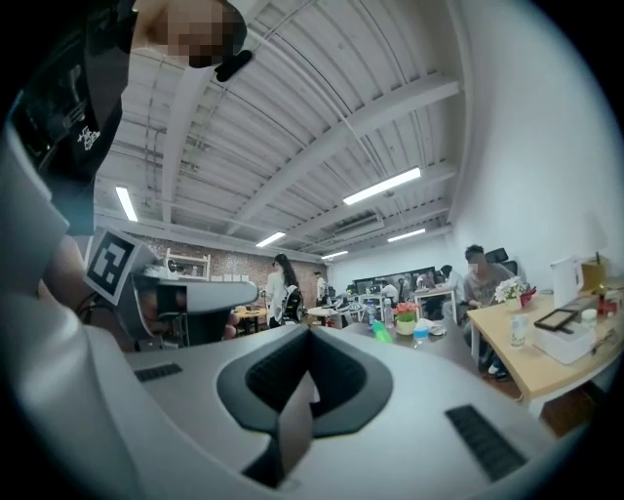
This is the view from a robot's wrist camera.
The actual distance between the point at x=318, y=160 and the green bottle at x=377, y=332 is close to 2.09 meters.
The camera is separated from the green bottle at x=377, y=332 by 0.34 meters.
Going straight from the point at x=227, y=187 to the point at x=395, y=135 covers 3.09 meters.
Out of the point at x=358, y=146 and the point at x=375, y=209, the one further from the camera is the point at x=375, y=209.
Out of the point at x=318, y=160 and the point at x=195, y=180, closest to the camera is the point at x=318, y=160.
